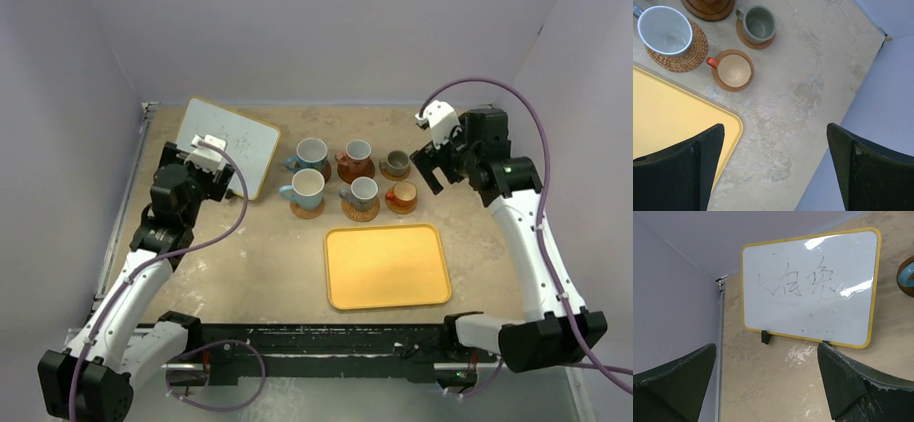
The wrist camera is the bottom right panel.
The width across the yellow-framed whiteboard near [808, 285] works out to 210 mm.
From the viewpoint of this photo, the yellow-framed whiteboard near [808, 285] is 349 mm away.
Judging from the image, the yellow-framed whiteboard near [808, 285] is about 296 mm long.
